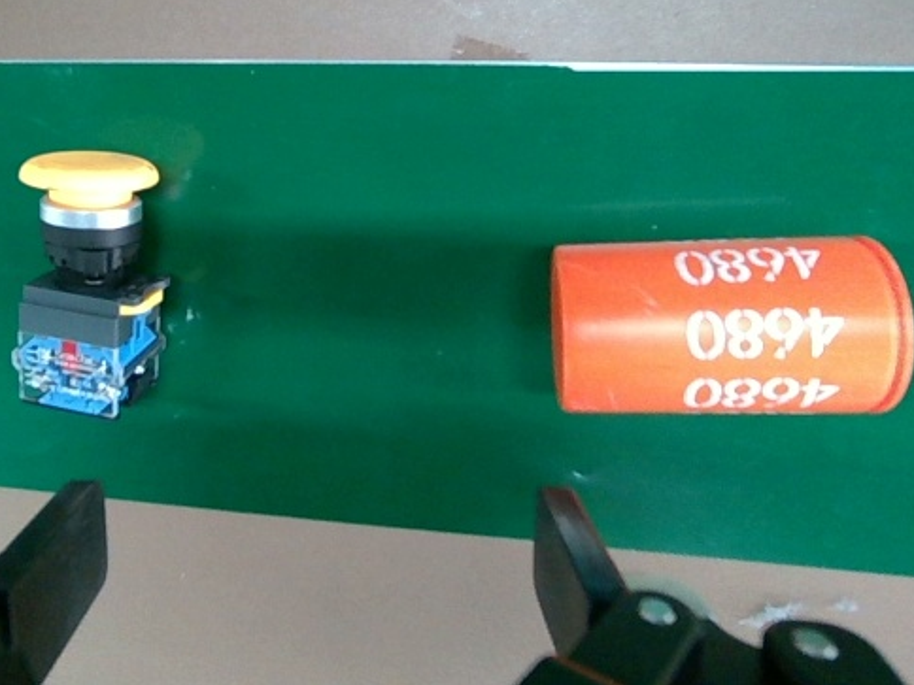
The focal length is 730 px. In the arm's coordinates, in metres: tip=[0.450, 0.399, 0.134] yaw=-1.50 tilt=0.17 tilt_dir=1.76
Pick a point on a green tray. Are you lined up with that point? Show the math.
Green tray: at (355, 219)
Spot straight below the gripper: (375, 394)
Offset right in the image ≈ -0.005 m
Offset up in the image ≈ 0.056 m
Image right, in the arm's axes = (cos(yaw), sin(yaw)) = (cos(-1.50), sin(-1.50)) = (0.071, -0.997)
Image up, in the arm's axes = (-sin(yaw), cos(yaw)) = (0.997, 0.071)
Move = offset right × image right + offset up × image up = -0.005 × (0.071, -0.997) + 0.056 × (0.997, 0.071) = (0.055, 0.009) m
Goal = tip + move = (0.450, 0.399) + (0.055, 0.009) = (0.505, 0.408) m
Distance to move = √(0.055² + 0.009²) = 0.056 m
Lined up (within 0.02 m)? 0.056 ≥ 0.02, so no
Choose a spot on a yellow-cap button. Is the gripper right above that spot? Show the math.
Yellow-cap button: at (78, 178)
Spot straight below the gripper: (375, 394)
Offset right in the image ≈ -0.081 m
Offset up in the image ≈ 0.071 m
Image right, in the arm's axes = (cos(yaw), sin(yaw)) = (cos(-1.50), sin(-1.50)) = (0.071, -0.997)
Image up, in the arm's axes = (-sin(yaw), cos(yaw)) = (0.997, 0.071)
Move = offset right × image right + offset up × image up = -0.081 × (0.071, -0.997) + 0.071 × (0.997, 0.071) = (0.065, 0.086) m
Goal = tip + move = (0.450, 0.399) + (0.065, 0.086) = (0.515, 0.485) m
Distance to move = √(0.065² + 0.086²) = 0.108 m
Lined up (within 0.02 m)? 0.108 ≥ 0.02, so no
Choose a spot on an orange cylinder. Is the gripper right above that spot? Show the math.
Orange cylinder: at (799, 323)
Spot straight below the gripper: (375, 394)
Offset right in the image ≈ 0.111 m
Offset up in the image ≈ 0.035 m
Image right, in the arm's axes = (cos(yaw), sin(yaw)) = (cos(-1.50), sin(-1.50)) = (0.071, -0.997)
Image up, in the arm's axes = (-sin(yaw), cos(yaw)) = (0.997, 0.071)
Move = offset right × image right + offset up × image up = 0.111 × (0.071, -0.997) + 0.035 × (0.997, 0.071) = (0.043, -0.108) m
Goal = tip + move = (0.450, 0.399) + (0.043, -0.108) = (0.493, 0.291) m
Distance to move = √(0.043² + (-0.108)²) = 0.116 m
Lined up (within 0.02 m)? 0.116 ≥ 0.02, so no
